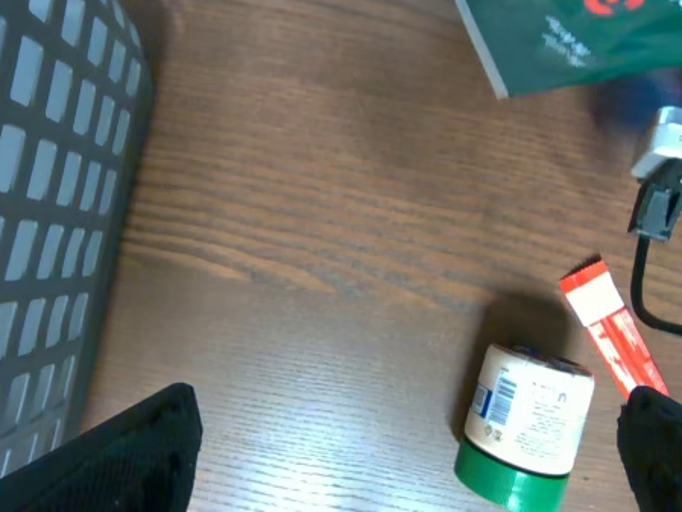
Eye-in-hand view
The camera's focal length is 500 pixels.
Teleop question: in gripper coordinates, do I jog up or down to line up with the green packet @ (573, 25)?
up
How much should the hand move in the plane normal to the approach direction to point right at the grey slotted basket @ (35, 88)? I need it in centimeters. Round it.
left by 15 cm and up by 4 cm
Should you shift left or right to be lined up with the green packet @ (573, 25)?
right
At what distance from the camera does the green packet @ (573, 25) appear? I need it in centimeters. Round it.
26 cm
